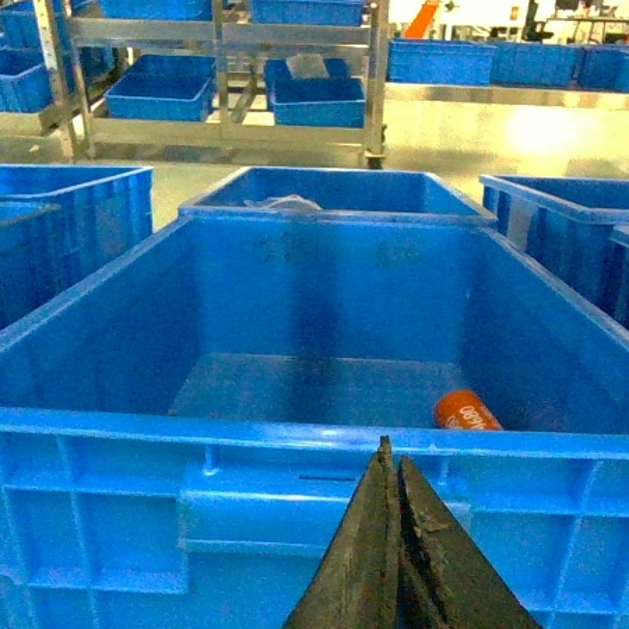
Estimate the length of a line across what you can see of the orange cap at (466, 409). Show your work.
Real size ≈ 4.3 cm
Endpoints: (435, 409), (487, 409)
Size in the image = 487 - 435 = 52 px
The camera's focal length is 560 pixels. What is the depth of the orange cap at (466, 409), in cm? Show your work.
Depth = focal length · real size / size in the image = 560 · 4.3 / 52 = 46.3 cm
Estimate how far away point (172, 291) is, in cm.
51.4
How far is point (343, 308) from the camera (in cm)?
61.0
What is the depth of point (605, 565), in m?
0.222
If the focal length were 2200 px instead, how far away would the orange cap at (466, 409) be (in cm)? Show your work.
Depth = focal length · real size / size in the image = 2200 · 4.3 / 52 = 181.9 cm
